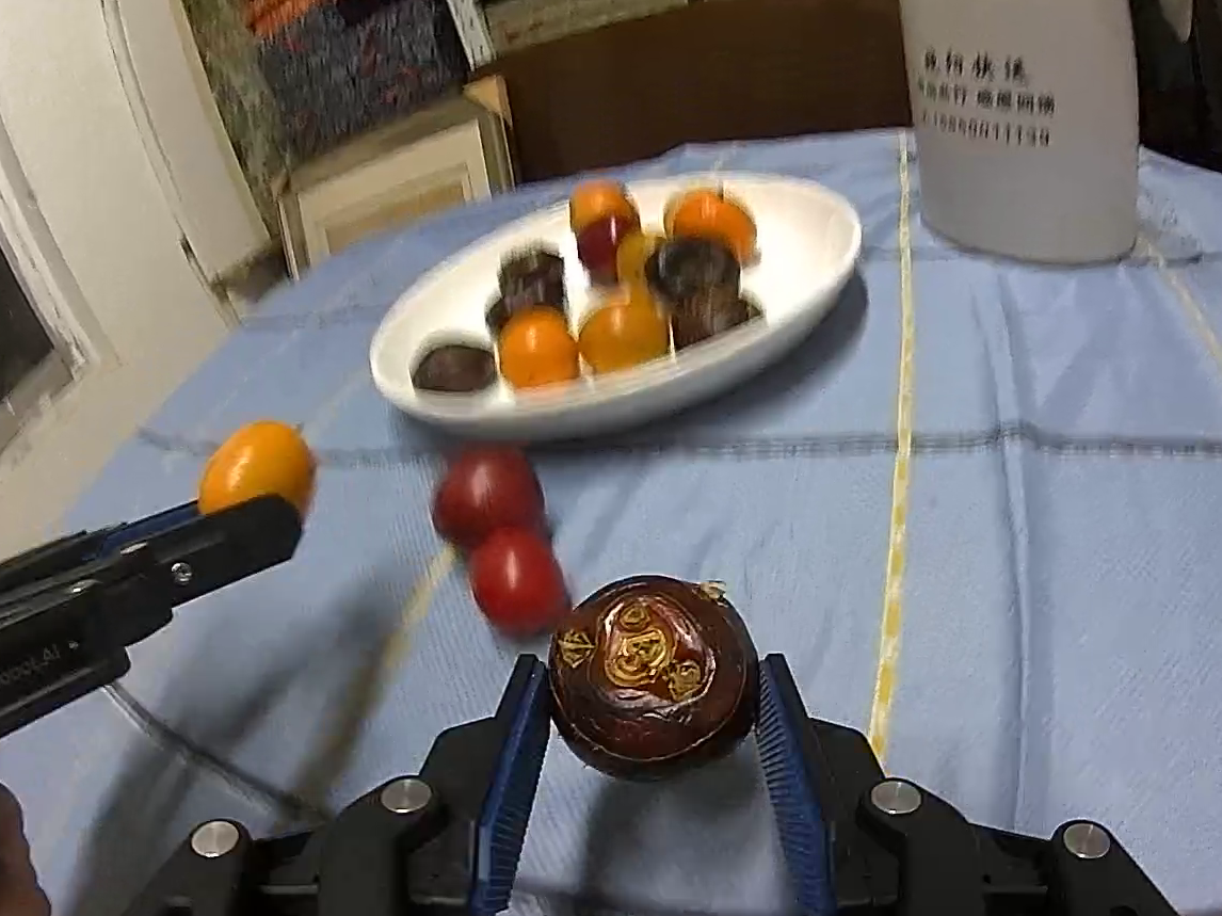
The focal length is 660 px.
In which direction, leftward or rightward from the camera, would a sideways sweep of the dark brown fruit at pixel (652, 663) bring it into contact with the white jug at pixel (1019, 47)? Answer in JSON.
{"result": "rightward"}
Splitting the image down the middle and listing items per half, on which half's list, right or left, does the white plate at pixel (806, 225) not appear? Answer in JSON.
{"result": "left"}
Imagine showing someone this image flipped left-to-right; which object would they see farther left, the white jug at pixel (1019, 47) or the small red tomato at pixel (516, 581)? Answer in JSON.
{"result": "the white jug"}
